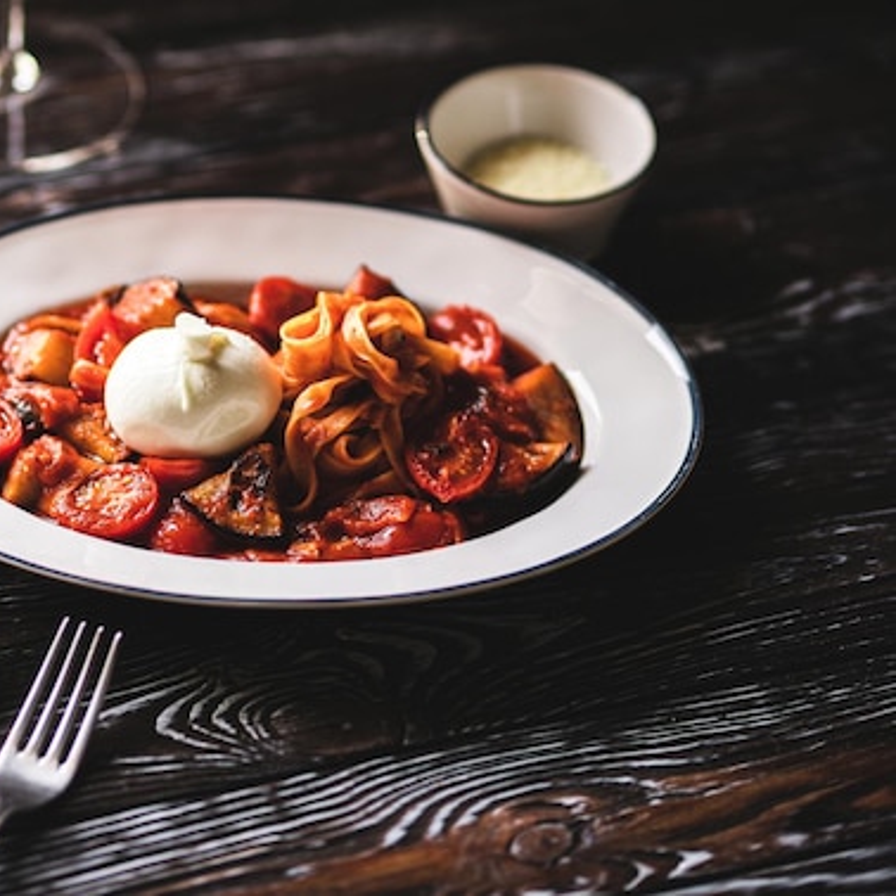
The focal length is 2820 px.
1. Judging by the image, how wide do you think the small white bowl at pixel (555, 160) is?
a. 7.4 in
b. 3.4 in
b. 3.4 in
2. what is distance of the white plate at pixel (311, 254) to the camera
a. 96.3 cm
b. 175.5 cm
a. 96.3 cm
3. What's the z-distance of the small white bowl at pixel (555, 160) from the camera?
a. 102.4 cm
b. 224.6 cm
a. 102.4 cm
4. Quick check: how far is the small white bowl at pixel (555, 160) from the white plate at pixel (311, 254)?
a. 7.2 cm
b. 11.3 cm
b. 11.3 cm
